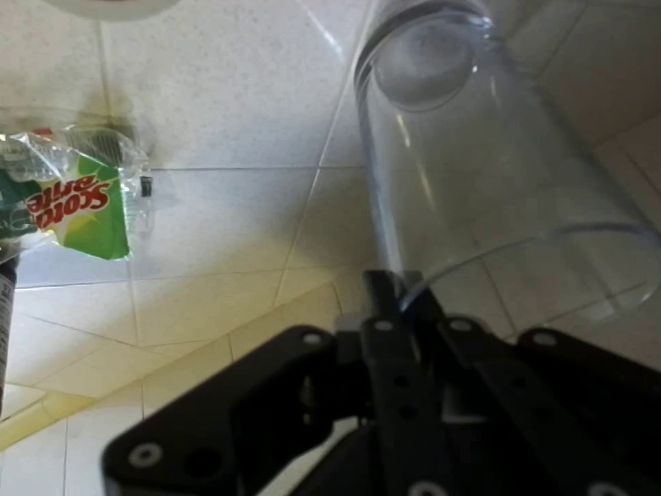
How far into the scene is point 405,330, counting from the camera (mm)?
Depth: 129 mm.
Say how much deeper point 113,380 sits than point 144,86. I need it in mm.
Approximately 242 mm.
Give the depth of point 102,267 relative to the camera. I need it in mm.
Its depth is about 317 mm.
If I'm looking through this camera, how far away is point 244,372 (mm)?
The depth is 106 mm.
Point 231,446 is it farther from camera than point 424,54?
no
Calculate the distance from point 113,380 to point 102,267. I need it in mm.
About 191 mm.
